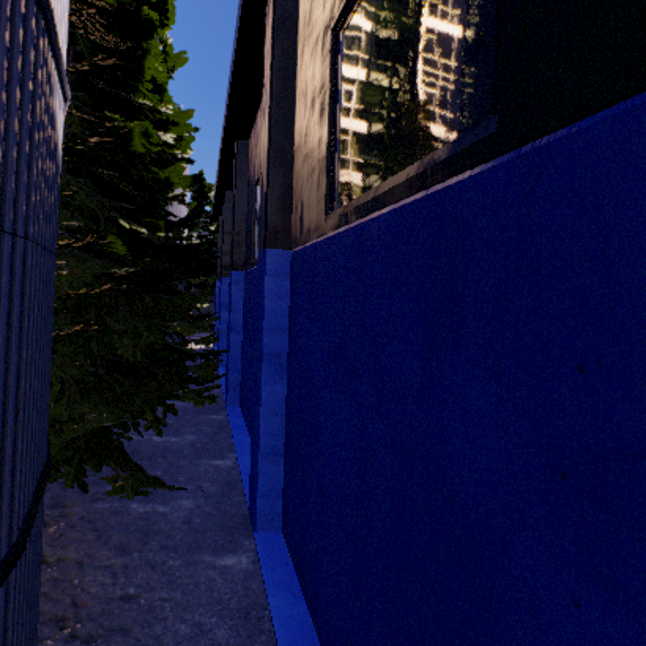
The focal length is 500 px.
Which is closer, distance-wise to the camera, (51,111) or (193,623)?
(51,111)

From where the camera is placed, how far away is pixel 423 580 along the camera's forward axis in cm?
370

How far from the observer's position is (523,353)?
8.48ft

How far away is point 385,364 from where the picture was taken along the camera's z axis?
4.43m

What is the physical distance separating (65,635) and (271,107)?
27.6ft

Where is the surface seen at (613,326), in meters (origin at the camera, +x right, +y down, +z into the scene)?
(1.12, 0.00, 2.04)

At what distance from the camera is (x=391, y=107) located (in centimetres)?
467

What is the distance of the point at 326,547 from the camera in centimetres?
624

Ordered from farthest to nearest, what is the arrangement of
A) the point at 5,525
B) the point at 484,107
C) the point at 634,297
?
1. the point at 484,107
2. the point at 5,525
3. the point at 634,297

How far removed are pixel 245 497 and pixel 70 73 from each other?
979 centimetres

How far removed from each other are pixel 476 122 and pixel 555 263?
1350mm

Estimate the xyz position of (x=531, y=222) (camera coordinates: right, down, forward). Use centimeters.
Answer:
(102, -50, 251)

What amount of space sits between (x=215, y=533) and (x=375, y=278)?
6573mm

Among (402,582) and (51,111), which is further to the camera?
(402,582)

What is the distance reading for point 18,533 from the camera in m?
2.91

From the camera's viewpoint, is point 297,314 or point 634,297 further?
point 297,314

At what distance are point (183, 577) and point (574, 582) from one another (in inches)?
271

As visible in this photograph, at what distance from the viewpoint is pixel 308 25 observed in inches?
315

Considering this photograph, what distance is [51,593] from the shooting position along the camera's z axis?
7.18 m

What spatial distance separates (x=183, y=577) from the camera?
779 cm

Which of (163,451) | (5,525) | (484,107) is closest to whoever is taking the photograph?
(5,525)

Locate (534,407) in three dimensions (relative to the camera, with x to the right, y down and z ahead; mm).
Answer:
(999, 386, 2511)

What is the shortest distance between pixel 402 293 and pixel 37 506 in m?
3.01
